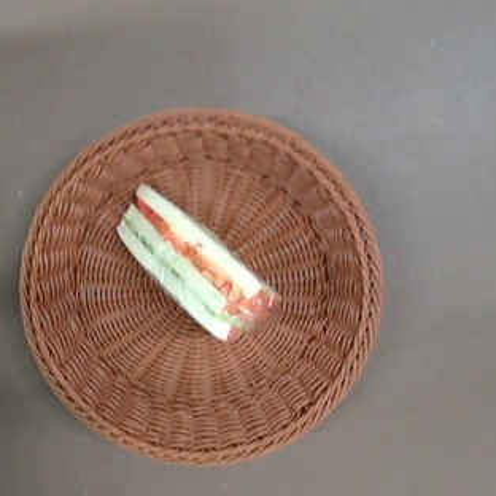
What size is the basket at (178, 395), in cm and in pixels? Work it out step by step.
Physical span ≈ 29.2 cm
Edges: (21, 286), (380, 286)
Span in the image = 380 − 21 = 359 px
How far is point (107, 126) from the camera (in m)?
0.531
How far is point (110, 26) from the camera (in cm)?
51.6
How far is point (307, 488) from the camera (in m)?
0.588
